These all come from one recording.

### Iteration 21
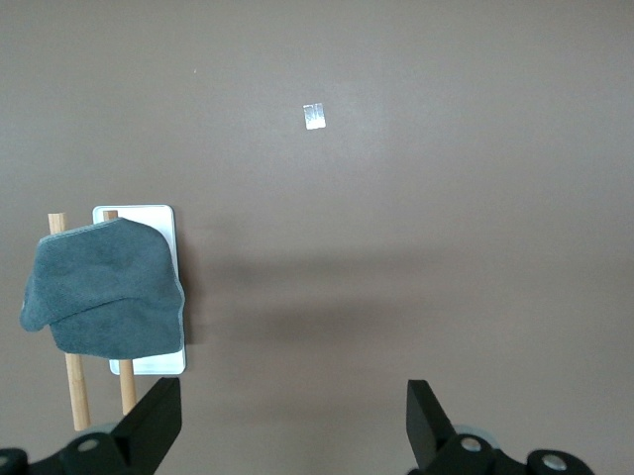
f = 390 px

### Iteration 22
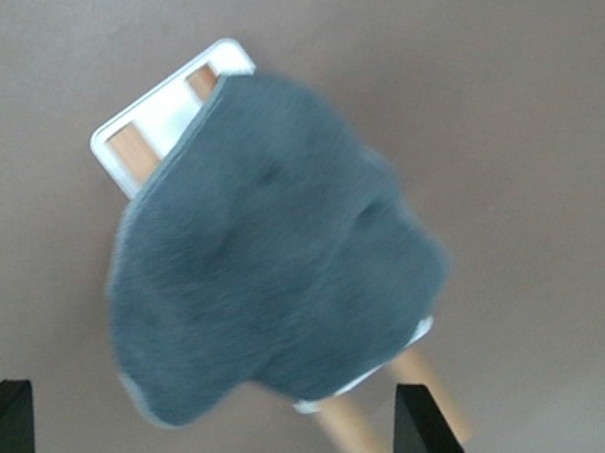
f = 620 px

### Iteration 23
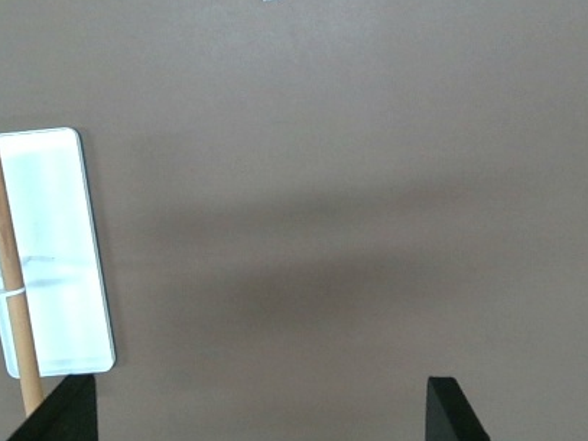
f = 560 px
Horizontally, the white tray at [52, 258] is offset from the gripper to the left.
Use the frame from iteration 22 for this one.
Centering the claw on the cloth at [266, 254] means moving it 0.6 inches to the right and 0.6 inches up.
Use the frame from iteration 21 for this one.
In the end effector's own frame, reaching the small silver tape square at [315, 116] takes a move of 0.2 inches to the right, 7.6 inches up and 13.5 inches forward.
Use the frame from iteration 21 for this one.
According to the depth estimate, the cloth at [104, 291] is 15.7 inches from the camera.
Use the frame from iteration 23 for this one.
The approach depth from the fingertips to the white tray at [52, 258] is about 14.3 inches.
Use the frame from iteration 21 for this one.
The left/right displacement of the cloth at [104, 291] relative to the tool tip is 8.5 inches to the left.
